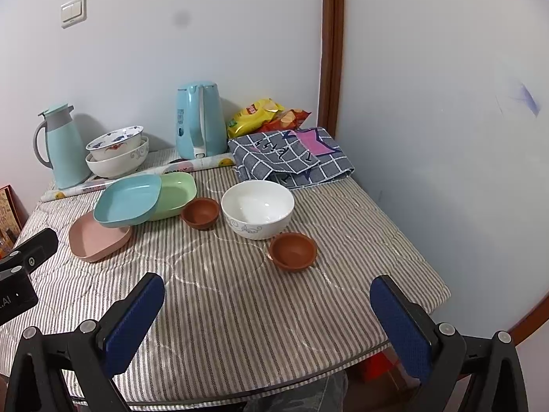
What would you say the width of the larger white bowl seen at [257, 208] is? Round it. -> Approximately 5 inches.
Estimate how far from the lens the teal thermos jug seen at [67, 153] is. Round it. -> Approximately 19 inches.
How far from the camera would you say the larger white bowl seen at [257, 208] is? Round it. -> Approximately 18 inches.
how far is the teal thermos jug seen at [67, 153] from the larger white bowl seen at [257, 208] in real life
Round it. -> Approximately 22 inches.
